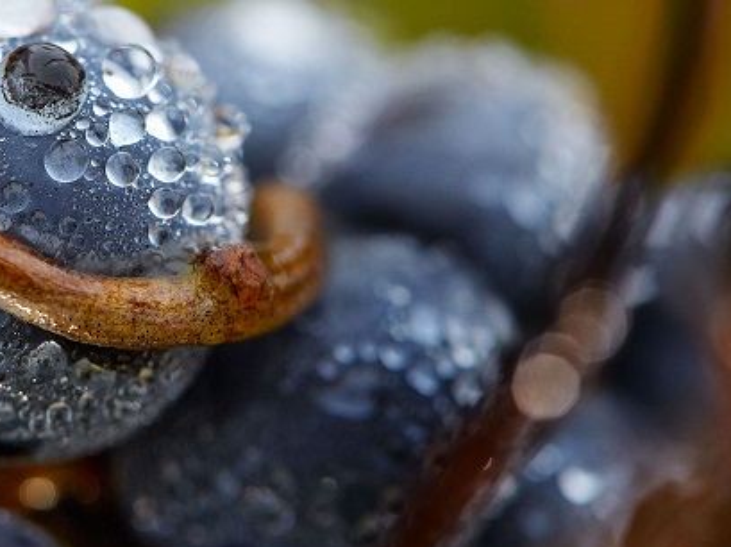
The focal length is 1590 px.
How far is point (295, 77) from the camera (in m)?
0.086
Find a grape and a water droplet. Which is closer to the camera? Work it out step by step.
Grape: pixel (469, 158), depth ≈ 7.6 cm
Water droplet: pixel (38, 90), depth ≈ 5.5 cm
Comparison: 5.5 < 7.6
Closer: water droplet
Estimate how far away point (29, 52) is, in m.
0.055
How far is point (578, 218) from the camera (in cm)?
7.5
